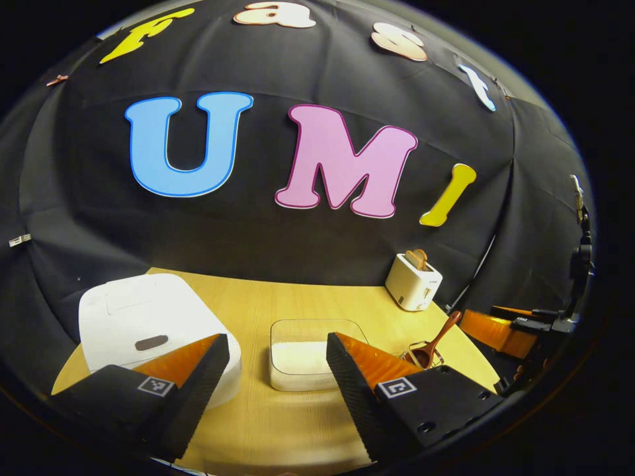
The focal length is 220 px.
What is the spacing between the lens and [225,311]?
524 mm

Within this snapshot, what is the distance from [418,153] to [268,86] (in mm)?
420

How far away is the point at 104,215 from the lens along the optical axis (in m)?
0.393

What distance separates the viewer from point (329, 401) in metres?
0.305

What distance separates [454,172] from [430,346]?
0.526 meters

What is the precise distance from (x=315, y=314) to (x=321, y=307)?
44 millimetres

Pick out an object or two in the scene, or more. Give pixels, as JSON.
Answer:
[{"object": "white rice cooker", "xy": [148, 323]}]

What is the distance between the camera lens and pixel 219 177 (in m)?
0.442

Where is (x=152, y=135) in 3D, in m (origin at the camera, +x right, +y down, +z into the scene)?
(-0.375, -0.288, 0.333)

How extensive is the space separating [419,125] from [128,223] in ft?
2.906

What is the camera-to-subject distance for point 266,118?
39.3 centimetres

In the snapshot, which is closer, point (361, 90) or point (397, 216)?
point (361, 90)

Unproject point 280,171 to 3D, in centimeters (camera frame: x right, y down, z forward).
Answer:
(-8.3, -17.8, 47.1)

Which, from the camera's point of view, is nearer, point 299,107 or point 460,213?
point 299,107

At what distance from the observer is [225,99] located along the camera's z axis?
0.344m

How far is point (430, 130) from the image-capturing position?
0.454 metres

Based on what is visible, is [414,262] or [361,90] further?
[414,262]

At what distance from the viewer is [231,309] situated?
535 millimetres
